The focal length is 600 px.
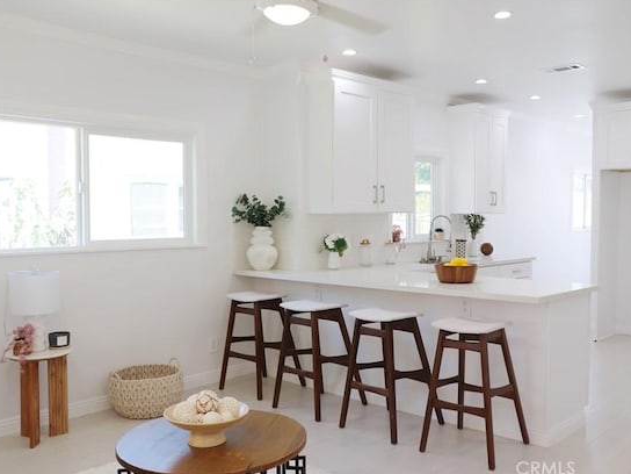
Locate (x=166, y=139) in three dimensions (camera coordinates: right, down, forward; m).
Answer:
(-1.15, -0.75, 4.68)

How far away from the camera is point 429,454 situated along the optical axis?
133 inches

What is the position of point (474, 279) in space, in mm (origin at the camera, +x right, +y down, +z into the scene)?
(1073, 285, 4007)

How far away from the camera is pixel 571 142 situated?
27.1 feet

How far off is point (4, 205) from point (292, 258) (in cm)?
211

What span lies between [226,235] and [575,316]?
8.98 feet

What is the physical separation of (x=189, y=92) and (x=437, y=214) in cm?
303

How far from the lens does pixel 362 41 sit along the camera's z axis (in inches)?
168

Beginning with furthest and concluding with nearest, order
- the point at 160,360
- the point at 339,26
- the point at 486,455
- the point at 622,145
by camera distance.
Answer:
the point at 622,145
the point at 160,360
the point at 339,26
the point at 486,455

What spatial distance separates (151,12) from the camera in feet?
12.1

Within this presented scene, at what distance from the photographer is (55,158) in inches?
162

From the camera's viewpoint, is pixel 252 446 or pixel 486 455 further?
pixel 486 455

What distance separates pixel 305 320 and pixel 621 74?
3535 mm

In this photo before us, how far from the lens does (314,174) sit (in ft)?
15.9

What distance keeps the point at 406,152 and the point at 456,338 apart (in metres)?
1.99

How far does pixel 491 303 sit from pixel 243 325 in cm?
226

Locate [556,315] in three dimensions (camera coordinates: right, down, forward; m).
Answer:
(1.41, 0.46, 3.46)

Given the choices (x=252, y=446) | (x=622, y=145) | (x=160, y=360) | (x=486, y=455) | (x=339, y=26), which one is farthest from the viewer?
(x=622, y=145)

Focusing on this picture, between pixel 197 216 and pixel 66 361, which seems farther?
pixel 197 216

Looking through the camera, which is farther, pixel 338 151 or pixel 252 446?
pixel 338 151

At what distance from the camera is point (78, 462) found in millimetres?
3359

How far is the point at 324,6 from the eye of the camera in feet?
11.6

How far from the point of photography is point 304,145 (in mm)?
4868
